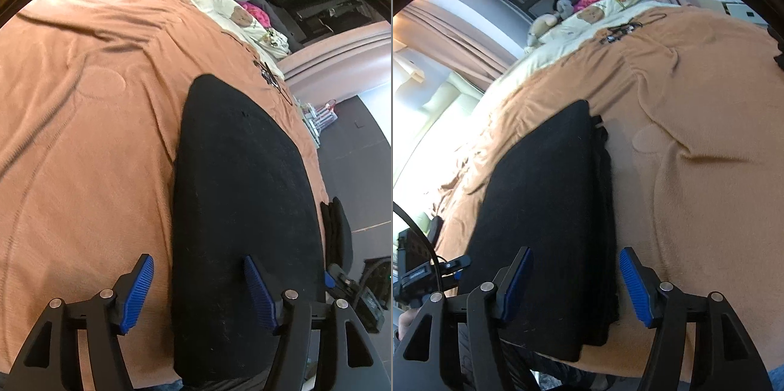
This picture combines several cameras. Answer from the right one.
depth to pixel column 662, row 323:
53mm
pixel column 504, row 288/pixel column 683, row 342 closer to camera:
pixel column 683, row 342
distance from camera to pixel column 499, row 301:
61mm
pixel column 503, row 297 depth estimate:
63mm
farther target (pixel column 713, row 317, pixel column 642, row 306):
pixel column 642, row 306
pixel column 662, row 323 distance from pixel column 503, row 297:
62mm
